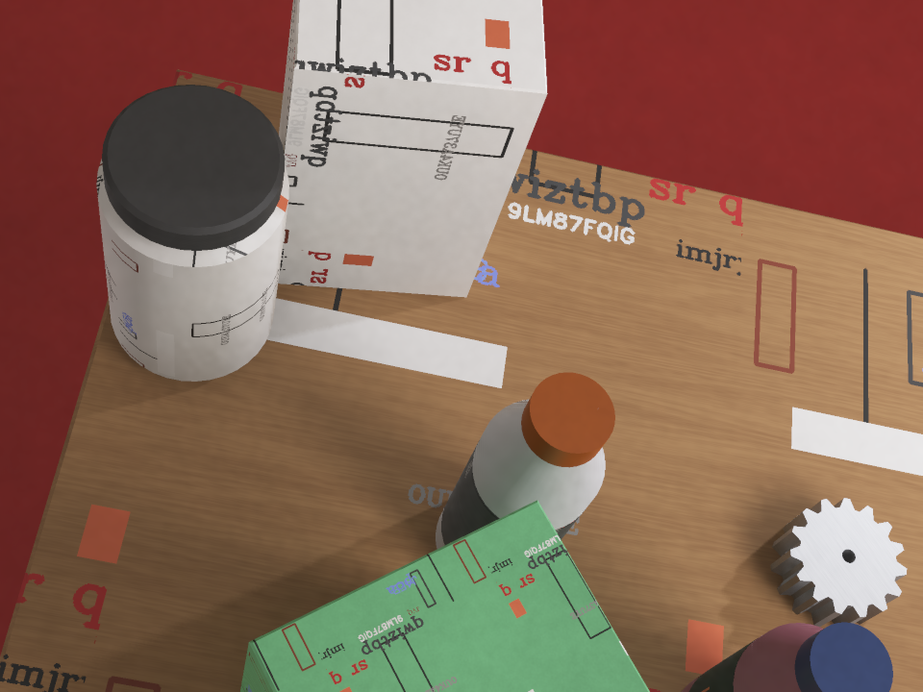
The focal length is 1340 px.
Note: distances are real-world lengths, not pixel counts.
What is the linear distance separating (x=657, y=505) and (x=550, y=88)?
1033 mm

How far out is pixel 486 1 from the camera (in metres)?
0.501

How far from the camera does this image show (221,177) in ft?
1.592

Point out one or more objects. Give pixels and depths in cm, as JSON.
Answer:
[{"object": "box", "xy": [404, 137], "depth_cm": 51.2}, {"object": "bottle", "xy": [535, 458], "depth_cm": 46.4}]

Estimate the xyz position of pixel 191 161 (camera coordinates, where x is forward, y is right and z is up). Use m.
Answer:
(0.486, -0.098, 0.067)

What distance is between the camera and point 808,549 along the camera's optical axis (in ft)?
1.901

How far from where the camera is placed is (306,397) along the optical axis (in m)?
0.592

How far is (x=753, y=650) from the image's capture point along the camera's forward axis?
1.608 ft

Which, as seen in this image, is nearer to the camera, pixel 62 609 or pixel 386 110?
pixel 386 110

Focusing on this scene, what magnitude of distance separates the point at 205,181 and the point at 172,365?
111 millimetres

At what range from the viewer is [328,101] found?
0.490 meters

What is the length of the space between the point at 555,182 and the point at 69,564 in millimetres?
295

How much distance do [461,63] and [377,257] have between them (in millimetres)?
129

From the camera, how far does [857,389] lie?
646mm

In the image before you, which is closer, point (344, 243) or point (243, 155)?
point (243, 155)

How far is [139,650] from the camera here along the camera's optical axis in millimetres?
531

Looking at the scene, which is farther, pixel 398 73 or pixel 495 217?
pixel 495 217

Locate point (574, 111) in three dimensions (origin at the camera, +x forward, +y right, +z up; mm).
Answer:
(1556, 131, 273)
